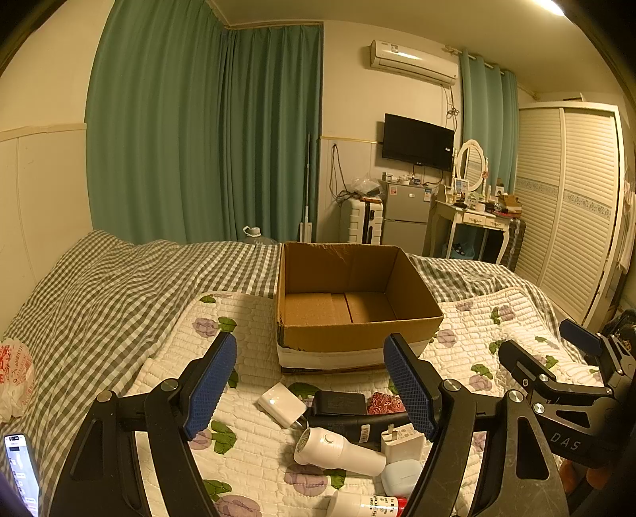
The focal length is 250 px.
Q1. What distance separates the TV seen at (x=417, y=141) from the camera? No need to be exact. Spell it out.
A1. One hundred eighty-four centimetres.

Q2. Which one is deeper in the image, the checked sheet seen at (x=99, y=286) or the white suitcase seen at (x=362, y=221)?
A2. The white suitcase.

Q3. Checking: how far is the small fridge seen at (x=406, y=213) from my camera right now? No need to be exact. Spell it out.
A3. One hundred eighty-three centimetres.

Q4. Estimate the distance from the camera to the spot at (x=450, y=361). No need to be exact. Spell it out.
A4. Thirty-four centimetres.

Q5. Now determine: the spot at (x=345, y=104) or the spot at (x=287, y=360), which is farther from the camera?
A5. The spot at (x=345, y=104).

Q6. Camera distance of the spot at (x=264, y=379)? No need to be exact. Spell it out.
A6. Thirty-two centimetres.

